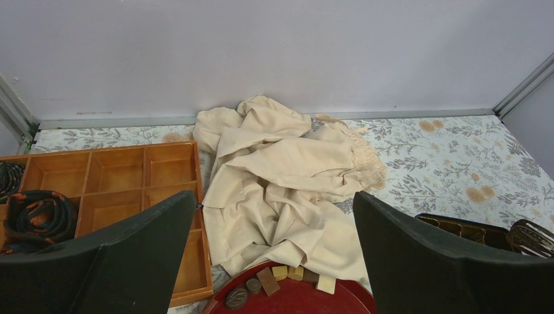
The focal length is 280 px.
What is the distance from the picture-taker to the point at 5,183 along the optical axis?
1.295 feet

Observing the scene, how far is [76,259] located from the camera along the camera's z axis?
0.06 meters

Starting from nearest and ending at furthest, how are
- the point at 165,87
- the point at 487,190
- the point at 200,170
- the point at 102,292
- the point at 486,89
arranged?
the point at 102,292 → the point at 200,170 → the point at 165,87 → the point at 487,190 → the point at 486,89

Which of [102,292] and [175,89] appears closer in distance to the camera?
[102,292]

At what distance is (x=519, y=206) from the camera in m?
0.60

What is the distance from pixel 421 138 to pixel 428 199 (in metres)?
0.18

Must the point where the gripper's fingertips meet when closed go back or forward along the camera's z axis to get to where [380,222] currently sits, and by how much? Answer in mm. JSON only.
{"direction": "back", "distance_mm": 37}

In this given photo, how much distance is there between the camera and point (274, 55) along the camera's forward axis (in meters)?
0.53

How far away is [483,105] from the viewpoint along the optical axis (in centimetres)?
80.3

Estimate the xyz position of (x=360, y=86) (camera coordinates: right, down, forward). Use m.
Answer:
(0.188, -0.168, 0.643)

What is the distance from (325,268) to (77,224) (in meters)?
0.35

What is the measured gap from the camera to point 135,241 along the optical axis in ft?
0.29

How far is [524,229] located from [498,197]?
196mm

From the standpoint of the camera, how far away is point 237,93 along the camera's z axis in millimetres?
593

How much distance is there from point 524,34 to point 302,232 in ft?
2.19

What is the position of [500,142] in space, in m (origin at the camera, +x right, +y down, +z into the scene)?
(0.575, -0.044, 0.718)

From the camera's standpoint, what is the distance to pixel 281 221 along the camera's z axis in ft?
1.45

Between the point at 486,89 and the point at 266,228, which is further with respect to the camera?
the point at 486,89

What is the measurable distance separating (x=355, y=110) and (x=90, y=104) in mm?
583

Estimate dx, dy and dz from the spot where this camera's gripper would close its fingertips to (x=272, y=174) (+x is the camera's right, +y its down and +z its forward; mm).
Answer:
(-8, 6, 312)

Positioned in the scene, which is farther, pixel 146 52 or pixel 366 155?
pixel 366 155

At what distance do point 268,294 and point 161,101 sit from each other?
42.0cm

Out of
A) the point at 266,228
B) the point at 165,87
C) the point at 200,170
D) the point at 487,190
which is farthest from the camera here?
the point at 487,190

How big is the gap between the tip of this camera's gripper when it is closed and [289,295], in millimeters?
321

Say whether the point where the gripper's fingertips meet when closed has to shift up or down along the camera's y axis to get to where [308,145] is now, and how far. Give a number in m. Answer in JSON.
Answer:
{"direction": "up", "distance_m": 0.046}

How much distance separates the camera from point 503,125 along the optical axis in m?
0.76

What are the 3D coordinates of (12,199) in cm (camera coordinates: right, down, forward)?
(-35.0, 5.2, 36.7)
